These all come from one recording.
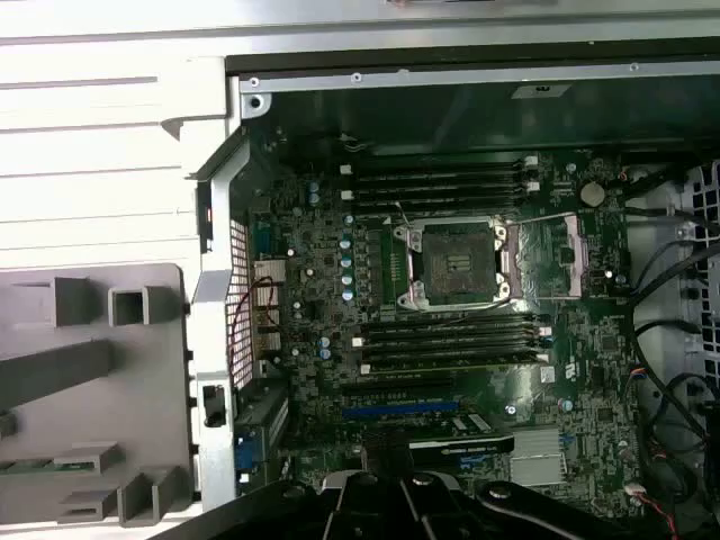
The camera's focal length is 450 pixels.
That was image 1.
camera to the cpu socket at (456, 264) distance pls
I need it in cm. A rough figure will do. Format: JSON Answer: {"result_cm": 36}
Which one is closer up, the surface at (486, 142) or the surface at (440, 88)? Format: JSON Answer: {"result": "surface at (440, 88)"}
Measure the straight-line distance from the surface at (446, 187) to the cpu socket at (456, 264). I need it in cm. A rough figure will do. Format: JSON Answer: {"result_cm": 6}
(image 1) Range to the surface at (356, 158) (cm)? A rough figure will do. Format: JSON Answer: {"result_cm": 36}
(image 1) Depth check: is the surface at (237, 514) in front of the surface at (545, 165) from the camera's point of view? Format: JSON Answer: {"result": true}
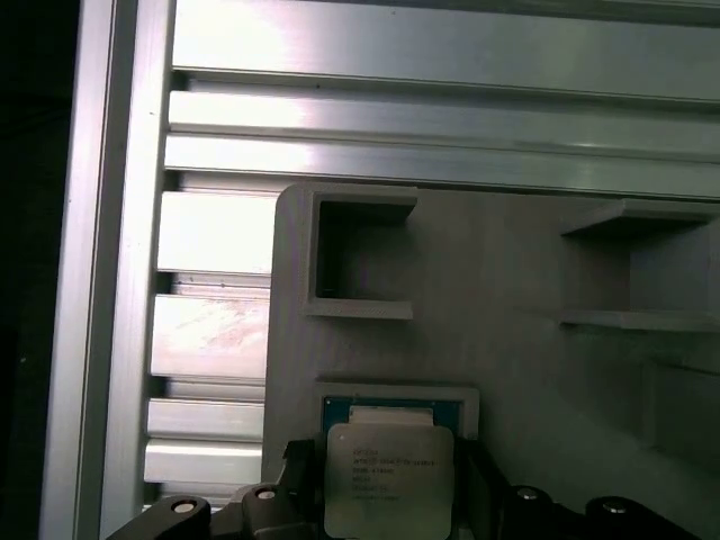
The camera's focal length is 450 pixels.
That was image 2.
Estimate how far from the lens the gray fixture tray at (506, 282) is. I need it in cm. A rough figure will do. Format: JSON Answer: {"result_cm": 17}
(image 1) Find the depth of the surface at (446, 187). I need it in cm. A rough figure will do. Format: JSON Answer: {"result_cm": 36}
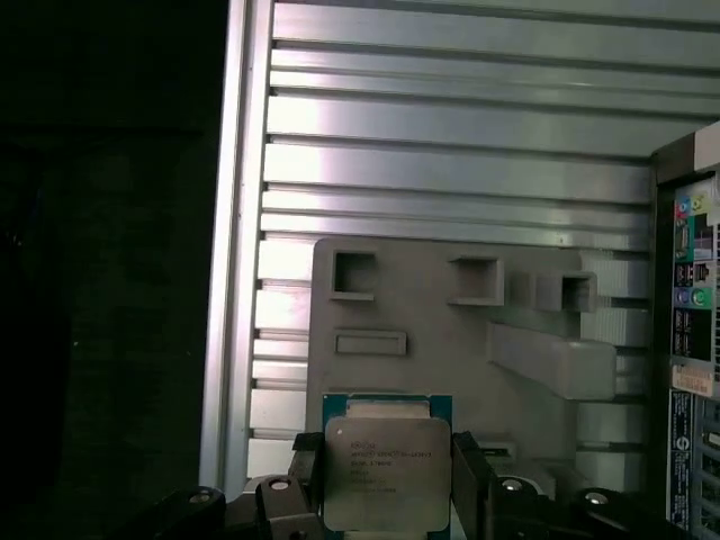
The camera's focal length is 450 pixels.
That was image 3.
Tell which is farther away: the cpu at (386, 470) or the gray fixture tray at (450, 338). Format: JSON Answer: {"result": "gray fixture tray"}
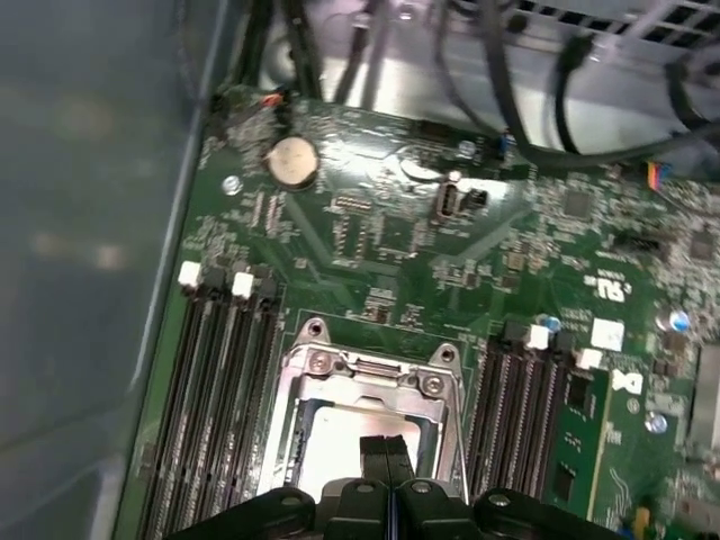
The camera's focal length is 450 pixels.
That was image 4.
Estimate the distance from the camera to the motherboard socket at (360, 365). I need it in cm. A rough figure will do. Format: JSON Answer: {"result_cm": 18}
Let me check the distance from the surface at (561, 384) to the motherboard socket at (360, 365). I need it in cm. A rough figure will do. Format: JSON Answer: {"result_cm": 8}
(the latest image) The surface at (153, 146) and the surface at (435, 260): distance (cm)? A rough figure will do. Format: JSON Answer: {"result_cm": 12}
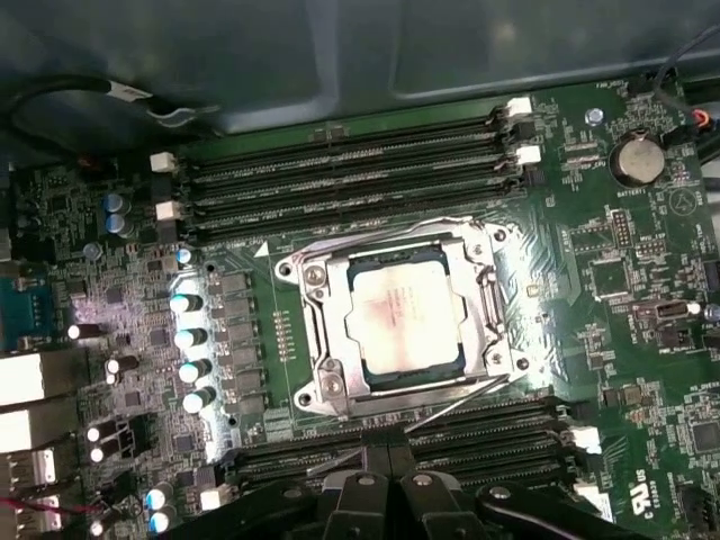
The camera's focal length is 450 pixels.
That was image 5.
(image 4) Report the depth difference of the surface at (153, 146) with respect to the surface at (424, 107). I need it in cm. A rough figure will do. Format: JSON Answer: {"result_cm": -5}
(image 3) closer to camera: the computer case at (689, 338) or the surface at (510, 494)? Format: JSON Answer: {"result": "surface at (510, 494)"}
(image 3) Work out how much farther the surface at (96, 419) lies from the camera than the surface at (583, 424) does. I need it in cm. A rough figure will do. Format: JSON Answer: {"result_cm": 79}
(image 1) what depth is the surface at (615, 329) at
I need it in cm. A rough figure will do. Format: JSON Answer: {"result_cm": 37}
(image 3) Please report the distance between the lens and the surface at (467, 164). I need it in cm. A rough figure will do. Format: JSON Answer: {"result_cm": 37}
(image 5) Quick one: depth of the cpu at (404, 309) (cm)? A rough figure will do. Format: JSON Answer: {"result_cm": 18}
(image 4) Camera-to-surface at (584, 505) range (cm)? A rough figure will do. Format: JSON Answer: {"result_cm": 15}
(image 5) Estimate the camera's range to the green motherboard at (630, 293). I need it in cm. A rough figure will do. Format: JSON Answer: {"result_cm": 19}
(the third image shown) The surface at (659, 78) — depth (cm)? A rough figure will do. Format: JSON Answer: {"result_cm": 37}
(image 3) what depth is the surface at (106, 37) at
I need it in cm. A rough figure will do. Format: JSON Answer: {"result_cm": 119}
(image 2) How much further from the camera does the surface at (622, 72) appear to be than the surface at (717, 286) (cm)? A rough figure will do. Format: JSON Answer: {"result_cm": 5}
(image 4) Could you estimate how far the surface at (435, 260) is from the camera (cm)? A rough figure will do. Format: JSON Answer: {"result_cm": 19}
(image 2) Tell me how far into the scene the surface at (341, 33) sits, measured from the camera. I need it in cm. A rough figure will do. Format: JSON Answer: {"result_cm": 18}
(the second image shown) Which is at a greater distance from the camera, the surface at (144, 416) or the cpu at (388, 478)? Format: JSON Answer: {"result": "surface at (144, 416)"}
